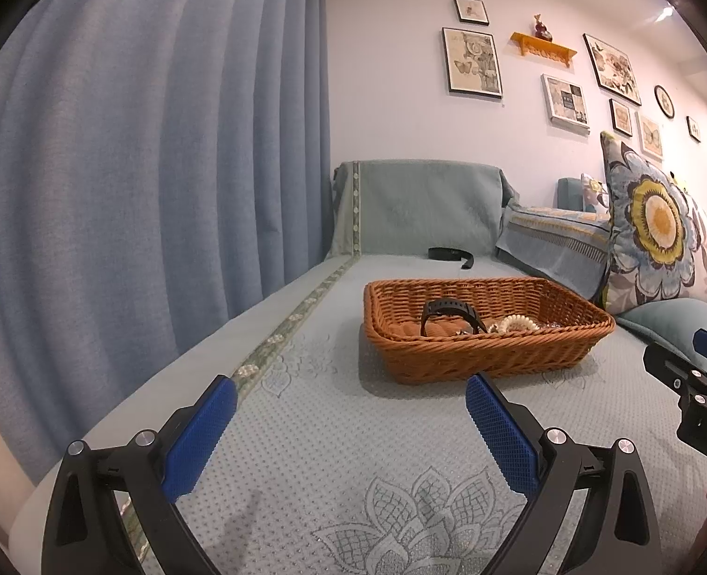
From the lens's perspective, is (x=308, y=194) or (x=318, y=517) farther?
(x=308, y=194)

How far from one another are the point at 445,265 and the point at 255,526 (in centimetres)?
91.7

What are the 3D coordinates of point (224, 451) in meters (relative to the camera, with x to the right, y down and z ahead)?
(-0.100, 0.126, 0.178)

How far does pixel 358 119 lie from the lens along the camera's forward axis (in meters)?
1.320

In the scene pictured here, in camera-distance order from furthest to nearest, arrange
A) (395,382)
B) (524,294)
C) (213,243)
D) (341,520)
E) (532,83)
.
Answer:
1. (532,83)
2. (213,243)
3. (524,294)
4. (395,382)
5. (341,520)

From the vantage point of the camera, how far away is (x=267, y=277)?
0.806m

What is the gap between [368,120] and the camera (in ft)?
4.308

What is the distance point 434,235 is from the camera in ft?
3.919

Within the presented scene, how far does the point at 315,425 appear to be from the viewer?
0.213 m

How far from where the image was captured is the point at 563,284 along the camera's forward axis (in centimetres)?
58.7

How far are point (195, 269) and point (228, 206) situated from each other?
8.23 inches

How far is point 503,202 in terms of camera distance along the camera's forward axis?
3.886 ft

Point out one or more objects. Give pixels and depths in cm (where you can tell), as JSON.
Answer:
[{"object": "brown wicker basket", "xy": [487, 356], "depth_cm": 23.6}, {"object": "black strap", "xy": [451, 254], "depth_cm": 109.0}, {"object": "cream beaded bracelet", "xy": [515, 322]}, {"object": "black watch", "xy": [448, 309], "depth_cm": 25.8}]

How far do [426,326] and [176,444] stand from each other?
342mm

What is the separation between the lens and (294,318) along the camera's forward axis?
18.20 inches

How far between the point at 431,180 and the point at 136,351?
1240 mm

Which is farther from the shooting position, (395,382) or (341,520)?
(395,382)

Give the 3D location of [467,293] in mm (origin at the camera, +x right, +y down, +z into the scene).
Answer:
(163, 7, 389)
